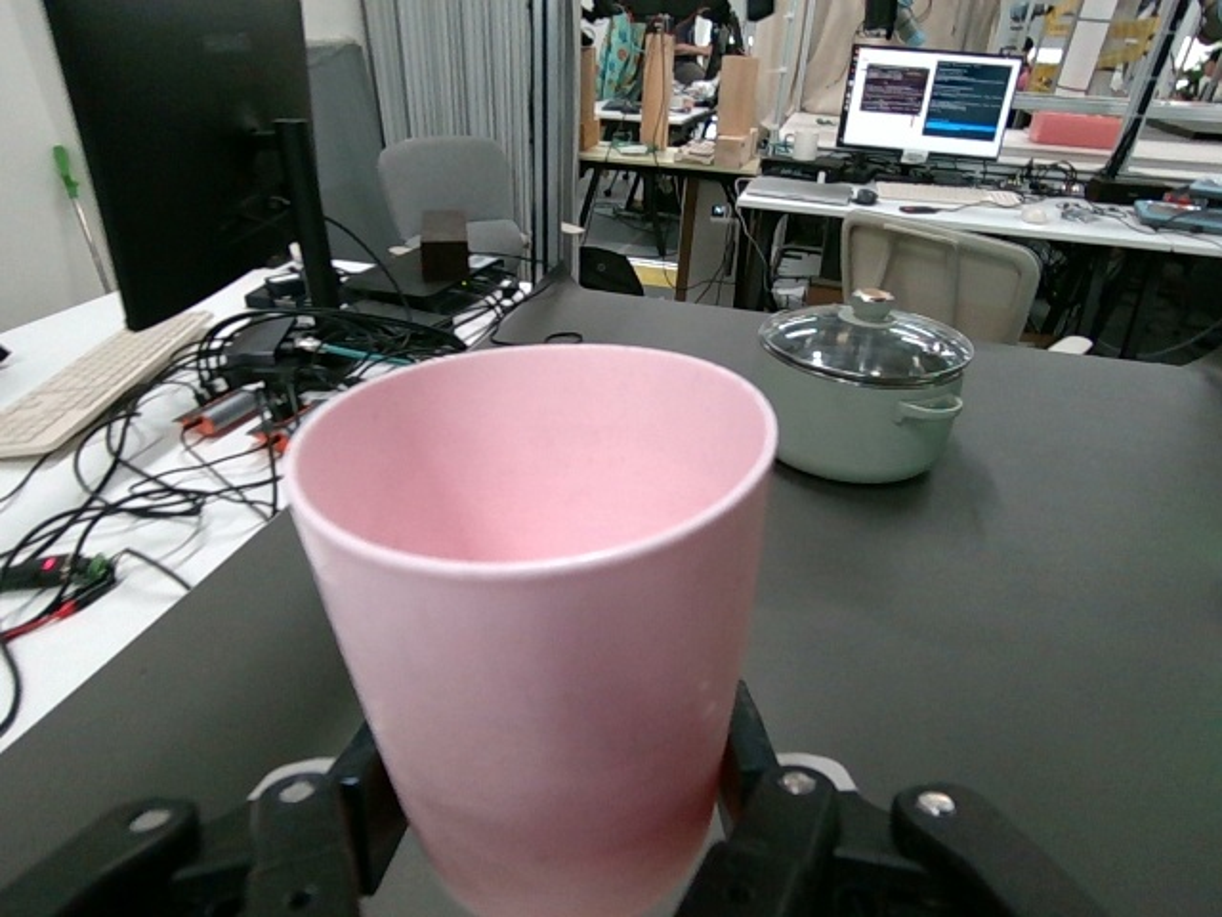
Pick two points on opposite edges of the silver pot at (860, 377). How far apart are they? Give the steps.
Physical size ≈ 21.2 cm
Opposite edges: (865, 291), (865, 482)
Size in pixels = 482 - 291 = 191 px
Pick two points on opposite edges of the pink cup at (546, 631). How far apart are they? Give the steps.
Physical size ≈ 5.2 cm
Opposite edges: (335, 631), (745, 631)
Size in pixels = 745 - 335 = 410 px
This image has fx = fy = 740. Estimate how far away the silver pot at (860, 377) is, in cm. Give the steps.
Distance = focal length × physical size / size in pixels = 740 × 21.2 / 191 = 82.1 cm
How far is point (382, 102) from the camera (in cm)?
240.4
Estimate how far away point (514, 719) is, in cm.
8.5
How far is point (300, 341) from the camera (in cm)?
99.6
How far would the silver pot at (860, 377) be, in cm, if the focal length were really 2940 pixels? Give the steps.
Distance = focal length × physical size / size in pixels = 2940 × 21.2 / 191 = 326.3 cm
